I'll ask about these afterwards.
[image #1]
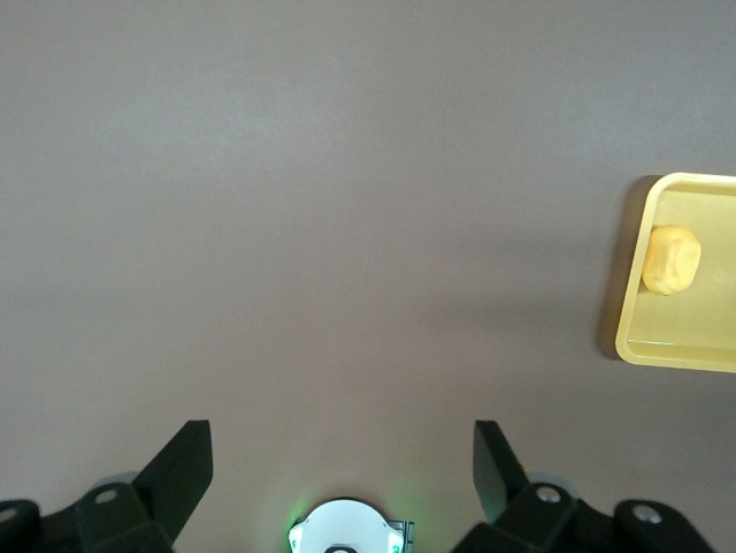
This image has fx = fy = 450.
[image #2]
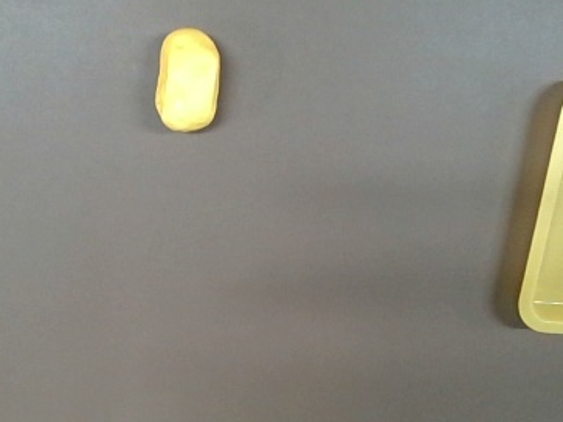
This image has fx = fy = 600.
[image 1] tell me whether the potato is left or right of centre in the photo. right
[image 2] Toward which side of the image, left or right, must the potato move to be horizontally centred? right
